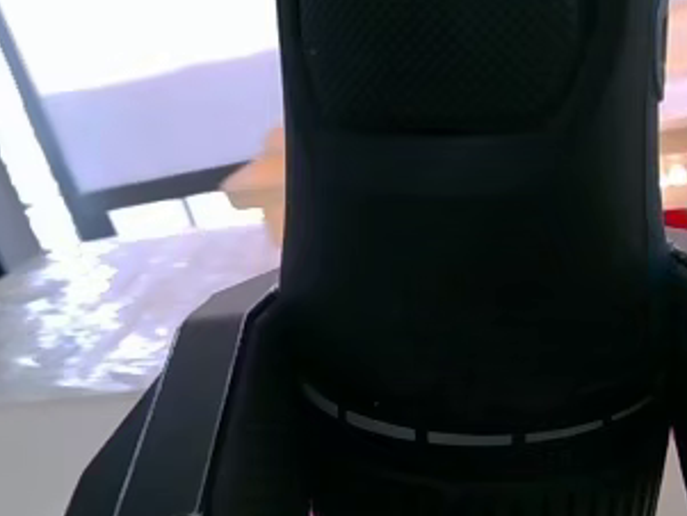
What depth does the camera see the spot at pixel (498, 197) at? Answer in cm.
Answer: 7.0
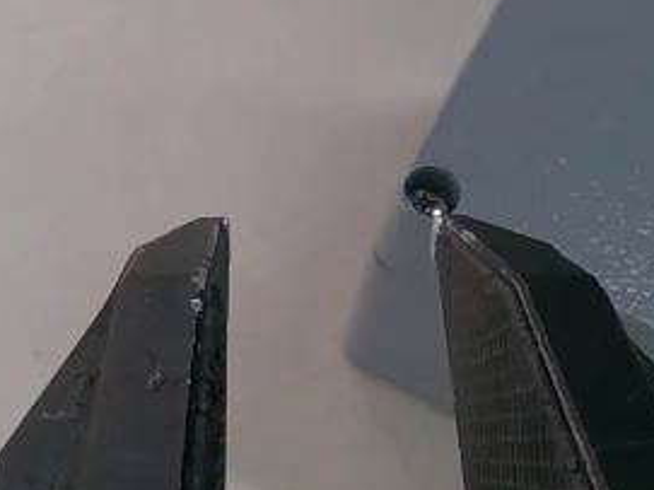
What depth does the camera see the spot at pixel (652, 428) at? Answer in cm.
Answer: 6.9
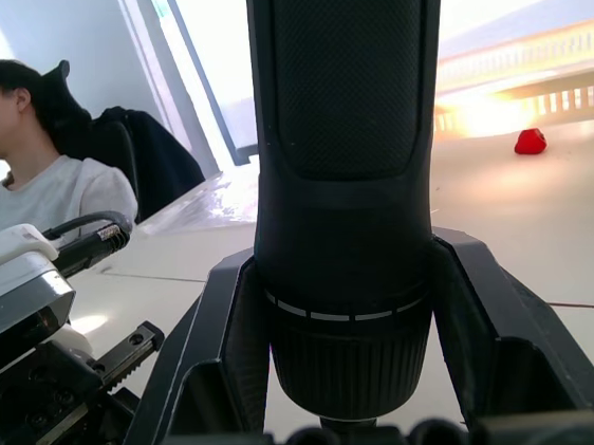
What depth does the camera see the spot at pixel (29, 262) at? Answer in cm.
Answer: 11.8
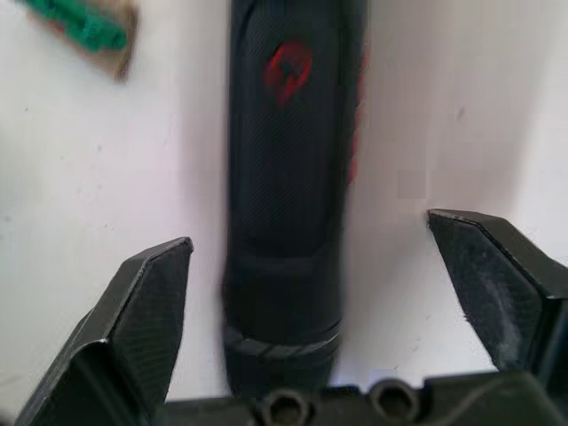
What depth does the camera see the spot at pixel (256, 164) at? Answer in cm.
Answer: 8.9
